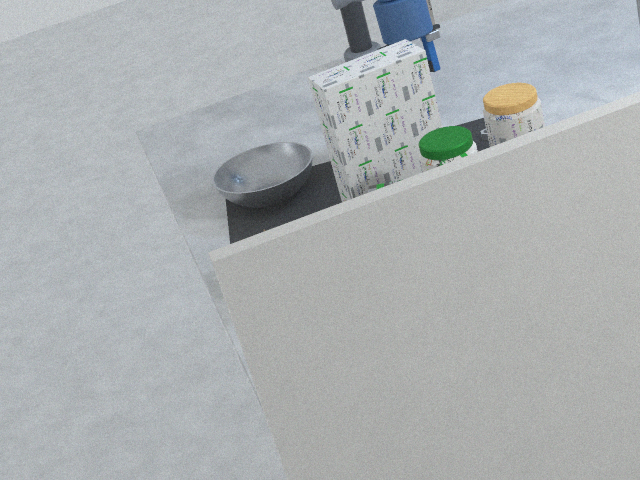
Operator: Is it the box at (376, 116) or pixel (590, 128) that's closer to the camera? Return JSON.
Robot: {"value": "pixel (590, 128)"}
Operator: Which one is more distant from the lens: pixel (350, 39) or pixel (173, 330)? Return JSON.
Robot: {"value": "pixel (173, 330)"}
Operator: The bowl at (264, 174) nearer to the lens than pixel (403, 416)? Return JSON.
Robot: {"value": false}
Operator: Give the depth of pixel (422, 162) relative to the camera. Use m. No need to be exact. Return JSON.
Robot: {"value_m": 1.6}
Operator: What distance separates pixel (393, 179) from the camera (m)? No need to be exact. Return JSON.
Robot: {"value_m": 1.7}
